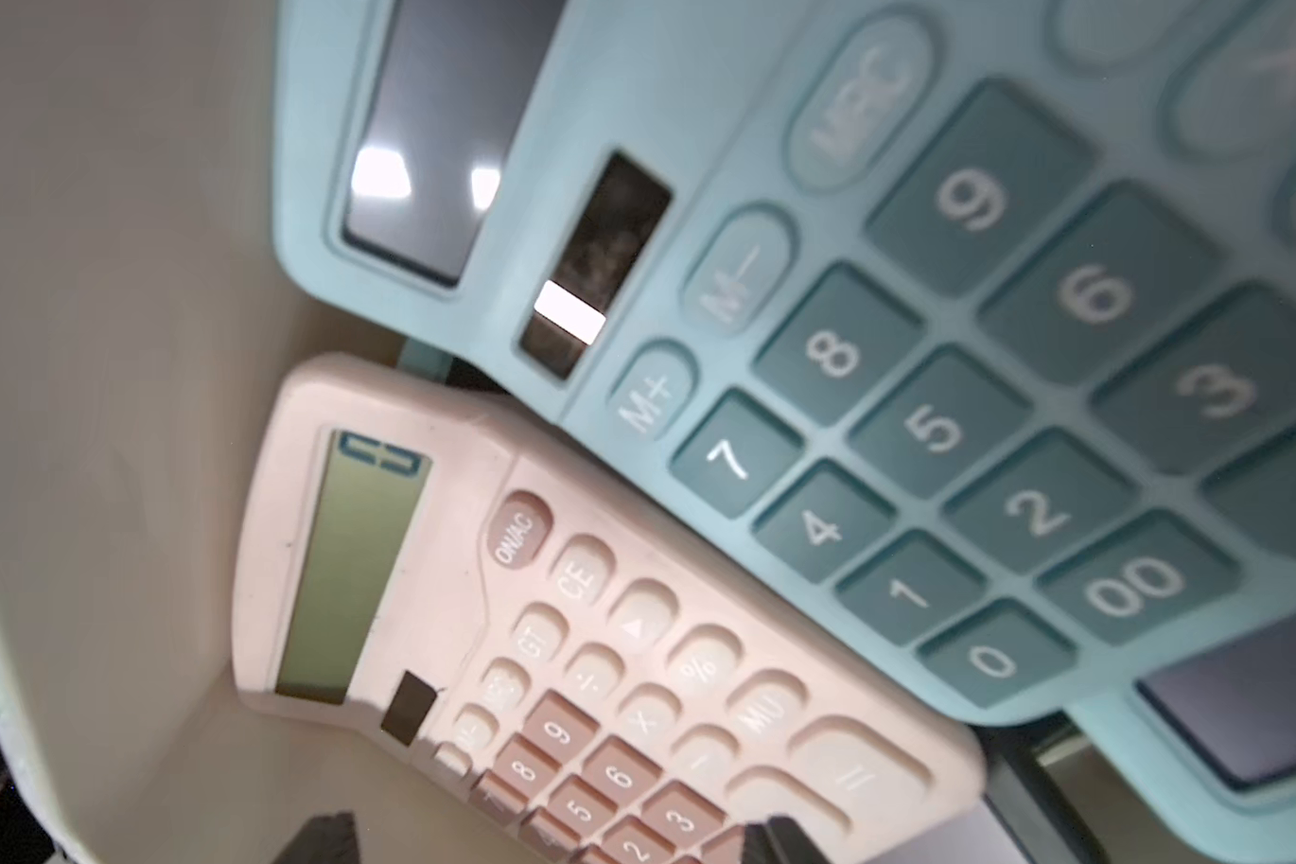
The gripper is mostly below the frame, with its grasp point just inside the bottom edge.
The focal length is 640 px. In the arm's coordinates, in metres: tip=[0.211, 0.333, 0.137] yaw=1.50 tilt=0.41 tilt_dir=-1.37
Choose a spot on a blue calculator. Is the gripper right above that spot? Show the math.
Blue calculator: pixel (981, 247)
Going straight down, the gripper lands at: (645, 659)
Offset right in the image ≈ 0.035 m
Offset up in the image ≈ 0.078 m
Image right, in the arm's axes = (cos(yaw), sin(yaw)) = (cos(1.50), sin(1.50)) = (0.071, 0.997)
Image up, in the arm's axes = (-sin(yaw), cos(yaw)) = (-0.997, 0.071)
Move = offset right × image right + offset up × image up = 0.035 × (0.071, 0.997) + 0.078 × (-0.997, 0.071) = (-0.075, 0.040) m
Target = tip + move = (0.211, 0.333) + (-0.075, 0.040) = (0.136, 0.373) m
Distance to move = √((-0.075)² + 0.040²) = 0.085 m
Lined up (within 0.02 m)? 0.085 ≥ 0.02, so no
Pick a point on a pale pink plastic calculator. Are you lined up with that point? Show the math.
Pale pink plastic calculator: pixel (476, 609)
Going straight down, the gripper lands at: (645, 659)
Offset right in the image ≈ -0.037 m
Offset up in the image ≈ 0.001 m
Image right, in the arm's axes = (cos(yaw), sin(yaw)) = (cos(1.50), sin(1.50)) = (0.071, 0.997)
Image up, in the arm's axes = (-sin(yaw), cos(yaw)) = (-0.997, 0.071)
Move = offset right × image right + offset up × image up = -0.037 × (0.071, 0.997) + 0.001 × (-0.997, 0.071) = (-0.004, -0.037) m
Target = tip + move = (0.211, 0.333) + (-0.004, -0.037) = (0.207, 0.296) m
Distance to move = √((-0.004)² + (-0.037)²) = 0.037 m
Lined up (within 0.02 m)? 0.037 ≥ 0.02, so no
